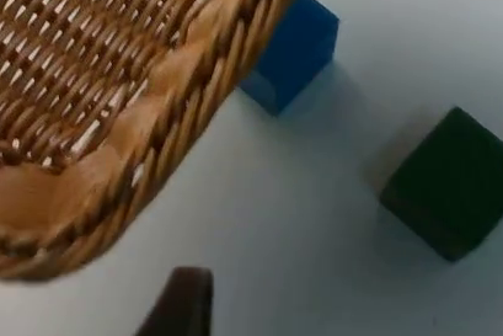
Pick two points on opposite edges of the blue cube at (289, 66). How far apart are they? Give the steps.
Actual size ≈ 6.6 cm
Opposite edges: (263, 108), (327, 7)
Size in pixels = √((327 − 263)² + (108 − 7)²) = 120 px
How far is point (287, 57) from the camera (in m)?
0.370
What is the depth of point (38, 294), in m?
0.389
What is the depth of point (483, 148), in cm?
34.8
